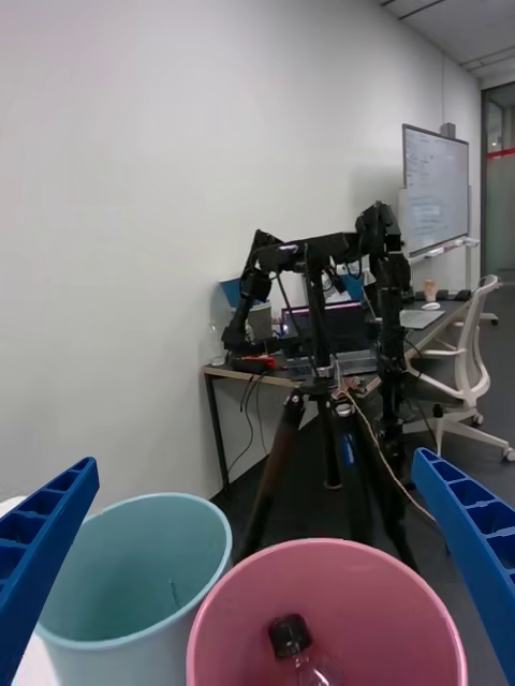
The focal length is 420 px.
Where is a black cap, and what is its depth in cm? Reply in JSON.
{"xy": [292, 635], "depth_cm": 32.1}
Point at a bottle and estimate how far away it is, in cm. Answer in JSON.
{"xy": [295, 654], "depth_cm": 32.2}
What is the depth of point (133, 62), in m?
1.58
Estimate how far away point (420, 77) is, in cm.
375.9
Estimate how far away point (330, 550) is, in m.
0.33
